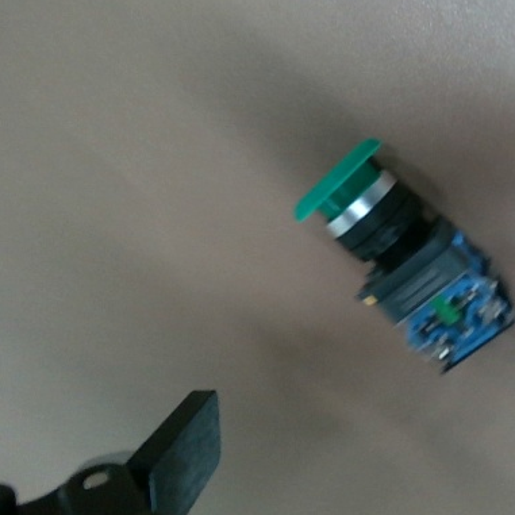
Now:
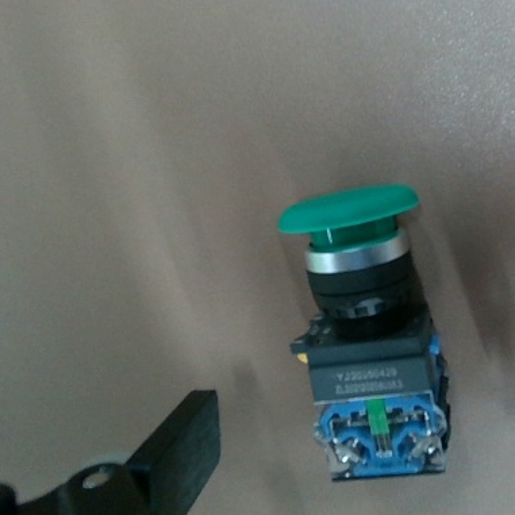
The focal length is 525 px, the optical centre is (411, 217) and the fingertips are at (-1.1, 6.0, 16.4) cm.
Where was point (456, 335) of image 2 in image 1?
[477, 224]
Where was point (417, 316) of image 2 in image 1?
[434, 226]
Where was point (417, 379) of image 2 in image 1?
[452, 267]
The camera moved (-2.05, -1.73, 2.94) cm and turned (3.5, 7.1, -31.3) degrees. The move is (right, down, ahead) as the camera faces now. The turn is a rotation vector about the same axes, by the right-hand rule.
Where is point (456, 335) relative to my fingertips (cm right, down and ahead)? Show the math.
Match in image 1: (477, 224)
Lens distortion: small
Corrected for the turn = (477, 224) rotated by (-3.5, -7.1, 31.3) degrees = (393, 270)
Disparity in y = 270 - 335 = -65 px
Pixels from centre = 270 - 217 = 53 px
Depth = (focal length · move down - pixels from centre · move ahead) / disparity = (525 · (-1.73) - 53 · 2.94) / (-65) = (-908.25 - 155.82) / (-65) = -1064.07 / (-65) = 16.4 cm
Right of the camera = (x - centre x) · depth / focal length = (456 - 411) · 16.4 / 525 = 1.4 cm
Down from the camera = (y - centre y) · depth / focal length = (335 - 217) · 16.4 / 525 = 3.7 cm
Offset = (right, down, depth) - fingertips = (1.4, 3.7, 16.4) - (-1.1, 6.0, 16.4) = (2.5, -2.3, 0.0) cm
Between the fingers? no
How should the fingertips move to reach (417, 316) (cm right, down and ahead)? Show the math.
Match in image 1: (434, 226)
Lens distortion: small
Corrected for the turn = (434, 226) rotated by (-3.5, -7.1, 31.3) degrees = (355, 250)
Disparity in y = 250 - 316 = -66 px
Pixels from centre = 250 - 217 = 33 px
Depth = (focal length · move down - pixels from centre · move ahead) / disparity = (525 · (-1.73) - 33 · 2.94) / (-66) = (-908.25 - 97.02) / (-66) = -1005.27 / (-66) = 15.2 cm
Right of the camera = (x - centre x) · depth / focal length = (417 - 411) · 15.2 / 525 = 0.2 cm
Down from the camera = (y - centre y) · depth / focal length = (316 - 217) · 15.2 / 525 = 2.9 cm
Offset = (right, down, depth) - fingertips = (0.2, 2.9, 15.2) - (-1.1, 6.0, 16.4) = (1.3, -3.1, -1.2) cm
Between the fingers? no
